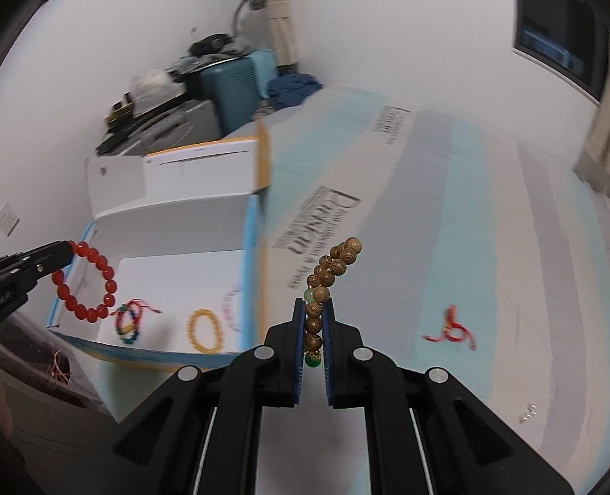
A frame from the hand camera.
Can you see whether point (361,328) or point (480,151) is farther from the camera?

That would be point (480,151).

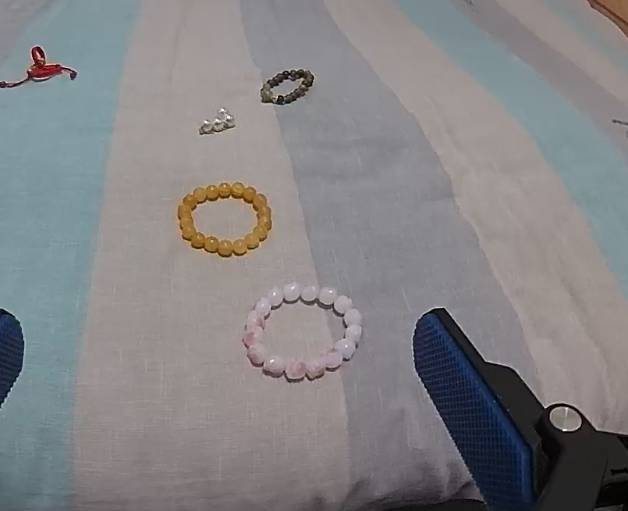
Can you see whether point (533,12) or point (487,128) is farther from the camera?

That would be point (533,12).

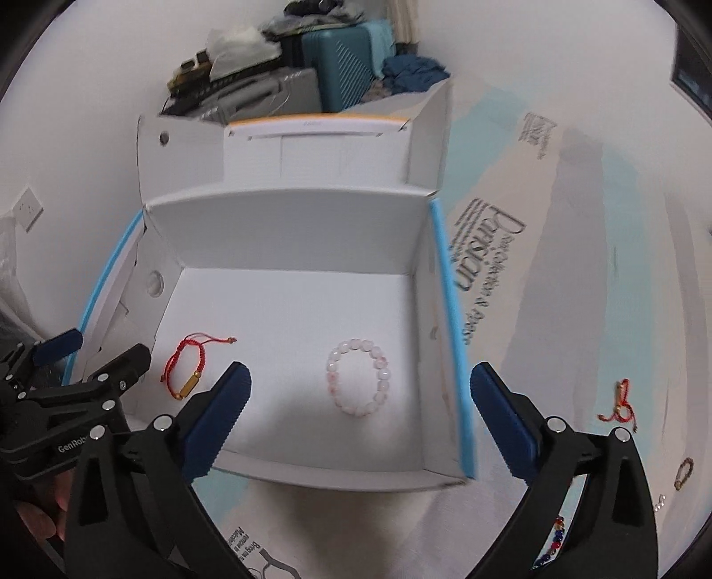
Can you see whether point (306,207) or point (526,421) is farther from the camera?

That would be point (306,207).

